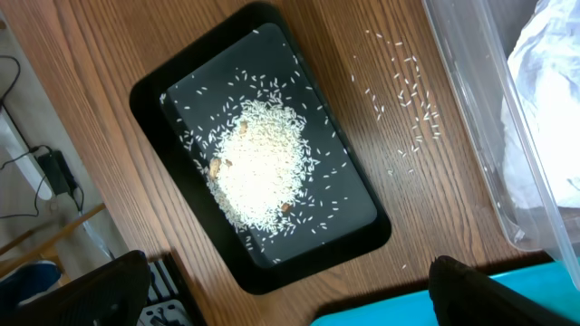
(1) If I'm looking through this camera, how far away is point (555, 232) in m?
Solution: 0.214
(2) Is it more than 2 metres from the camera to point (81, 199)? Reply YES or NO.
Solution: NO
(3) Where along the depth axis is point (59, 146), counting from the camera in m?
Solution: 1.402
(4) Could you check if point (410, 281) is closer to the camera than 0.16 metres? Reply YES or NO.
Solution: NO
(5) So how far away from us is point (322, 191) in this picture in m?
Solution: 0.338
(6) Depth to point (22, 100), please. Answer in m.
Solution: 1.380
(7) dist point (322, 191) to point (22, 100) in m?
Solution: 1.705
